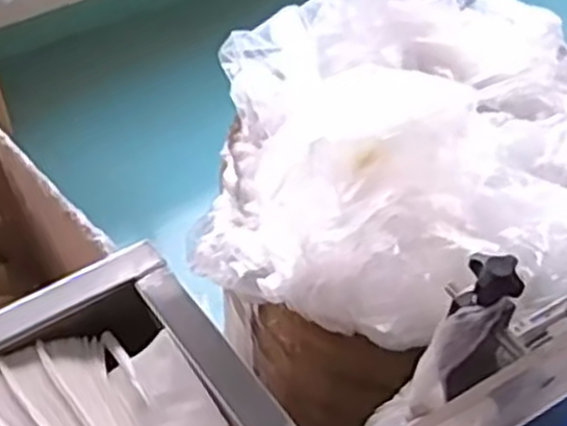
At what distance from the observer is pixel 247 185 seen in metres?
1.192

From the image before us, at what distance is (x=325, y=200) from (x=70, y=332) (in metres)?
0.378

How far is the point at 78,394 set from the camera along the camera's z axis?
1.919ft

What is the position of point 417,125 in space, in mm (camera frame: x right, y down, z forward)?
(150, -95, 947)

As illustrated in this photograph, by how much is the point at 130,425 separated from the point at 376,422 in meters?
0.379

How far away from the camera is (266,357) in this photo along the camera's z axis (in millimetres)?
1281

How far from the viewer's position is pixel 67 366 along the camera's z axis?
0.601 m

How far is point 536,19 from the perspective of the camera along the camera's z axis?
1343 millimetres

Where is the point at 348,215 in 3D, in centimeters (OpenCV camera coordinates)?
(7.0, 0.4, 90.6)

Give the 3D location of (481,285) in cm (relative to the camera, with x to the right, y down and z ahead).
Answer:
(15.4, 5.8, 64.6)

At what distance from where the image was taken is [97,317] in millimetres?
629

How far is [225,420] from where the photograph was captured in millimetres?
580

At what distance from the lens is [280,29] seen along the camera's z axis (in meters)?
1.329

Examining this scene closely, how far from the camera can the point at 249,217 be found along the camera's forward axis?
3.801ft
